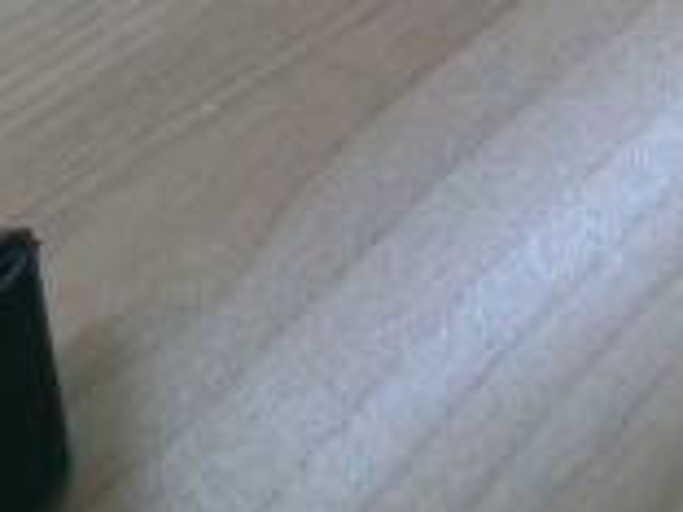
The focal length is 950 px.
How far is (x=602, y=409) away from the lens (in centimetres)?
9.4

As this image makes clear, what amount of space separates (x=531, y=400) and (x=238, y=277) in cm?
3.4

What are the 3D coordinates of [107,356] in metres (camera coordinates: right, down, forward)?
(-0.024, 0.011, 0.103)

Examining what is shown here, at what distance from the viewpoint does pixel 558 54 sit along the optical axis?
112mm

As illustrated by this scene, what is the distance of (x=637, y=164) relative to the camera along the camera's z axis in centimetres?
10.5

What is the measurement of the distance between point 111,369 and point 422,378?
32 millimetres

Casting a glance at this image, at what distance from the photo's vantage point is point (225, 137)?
0.112 meters

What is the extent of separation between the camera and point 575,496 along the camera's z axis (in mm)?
91

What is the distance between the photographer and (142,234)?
108 mm

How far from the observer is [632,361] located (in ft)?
0.315

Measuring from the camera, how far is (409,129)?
110 millimetres

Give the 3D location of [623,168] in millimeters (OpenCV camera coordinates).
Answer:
(32, -10, 105)

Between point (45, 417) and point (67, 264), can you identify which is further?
point (67, 264)

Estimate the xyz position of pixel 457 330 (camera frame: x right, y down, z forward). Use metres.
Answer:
(0.012, 0.008, 0.100)

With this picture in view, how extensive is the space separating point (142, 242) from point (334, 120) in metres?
0.026

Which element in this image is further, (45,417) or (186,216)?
(186,216)

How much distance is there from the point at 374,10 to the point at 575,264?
0.134 ft

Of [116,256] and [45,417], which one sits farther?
[116,256]

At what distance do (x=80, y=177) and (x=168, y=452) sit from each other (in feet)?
0.112

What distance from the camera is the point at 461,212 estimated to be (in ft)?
0.345
